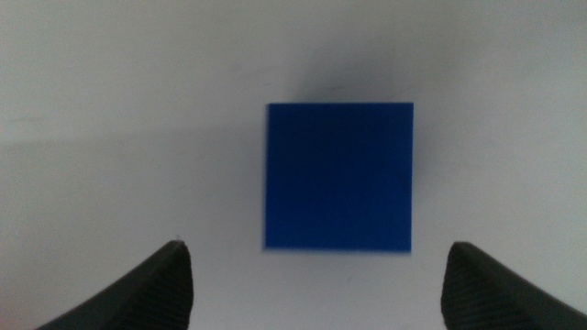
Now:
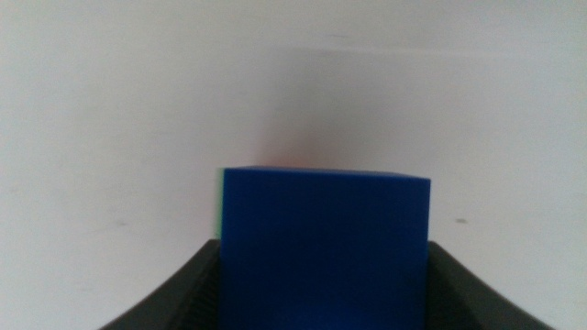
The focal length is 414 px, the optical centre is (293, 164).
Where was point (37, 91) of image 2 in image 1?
out of view
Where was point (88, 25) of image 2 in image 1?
out of view
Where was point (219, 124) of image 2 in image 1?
out of view
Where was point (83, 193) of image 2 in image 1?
out of view
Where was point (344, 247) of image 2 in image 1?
moved
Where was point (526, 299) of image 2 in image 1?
out of view
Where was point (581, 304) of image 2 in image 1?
out of view
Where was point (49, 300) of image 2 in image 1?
out of view
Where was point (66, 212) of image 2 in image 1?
out of view
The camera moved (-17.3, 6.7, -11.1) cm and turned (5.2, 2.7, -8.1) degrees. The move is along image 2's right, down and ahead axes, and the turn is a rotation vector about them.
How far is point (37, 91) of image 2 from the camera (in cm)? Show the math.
Same point in image 1: out of view, so can't triangulate
Depth by eye ≈ 31.3 cm
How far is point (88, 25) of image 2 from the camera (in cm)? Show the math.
Same point in image 1: out of view, so can't triangulate
Depth by eye ≈ 31.4 cm
